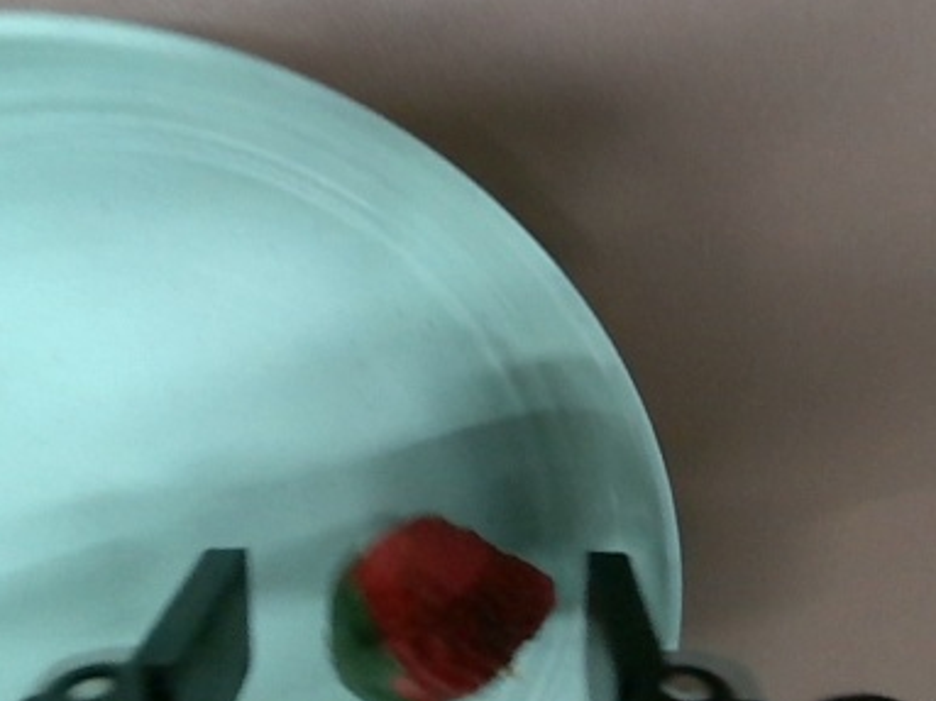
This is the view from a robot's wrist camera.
Lateral shift needed to align the end effector with the strawberry seen at 438,619?
4 mm to the right

